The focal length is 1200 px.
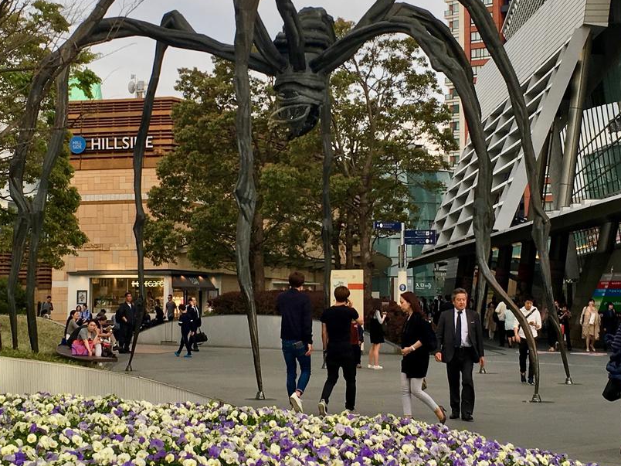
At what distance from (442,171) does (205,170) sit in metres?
8.32

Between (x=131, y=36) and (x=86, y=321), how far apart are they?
1768cm

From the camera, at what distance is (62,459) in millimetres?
5109

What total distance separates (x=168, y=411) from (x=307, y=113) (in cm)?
228

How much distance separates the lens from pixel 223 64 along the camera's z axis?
126ft

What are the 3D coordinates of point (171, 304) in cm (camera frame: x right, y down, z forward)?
(-431, 220, 3724)

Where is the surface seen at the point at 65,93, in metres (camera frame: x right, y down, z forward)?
(-1.82, -1.04, 8.86)

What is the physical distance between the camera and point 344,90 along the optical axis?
1554 inches

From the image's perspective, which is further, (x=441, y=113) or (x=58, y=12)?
(x=441, y=113)

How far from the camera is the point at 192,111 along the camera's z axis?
41.1 meters

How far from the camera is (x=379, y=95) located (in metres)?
39.2

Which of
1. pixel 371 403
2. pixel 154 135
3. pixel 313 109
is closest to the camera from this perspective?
pixel 313 109

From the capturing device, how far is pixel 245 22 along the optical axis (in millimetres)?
8090

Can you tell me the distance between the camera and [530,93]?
141 feet

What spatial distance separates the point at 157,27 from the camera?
892cm

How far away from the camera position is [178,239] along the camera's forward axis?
4321cm

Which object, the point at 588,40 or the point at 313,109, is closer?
the point at 313,109

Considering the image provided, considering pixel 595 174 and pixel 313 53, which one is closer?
pixel 313 53

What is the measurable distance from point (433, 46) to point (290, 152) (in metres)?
30.8

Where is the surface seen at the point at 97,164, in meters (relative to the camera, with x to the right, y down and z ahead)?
(-11.74, -3.82, 66.08)

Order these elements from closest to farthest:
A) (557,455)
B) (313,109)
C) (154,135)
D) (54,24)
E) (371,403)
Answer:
(557,455), (313,109), (371,403), (54,24), (154,135)

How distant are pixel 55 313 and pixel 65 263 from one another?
852 cm

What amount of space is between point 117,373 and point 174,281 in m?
34.5
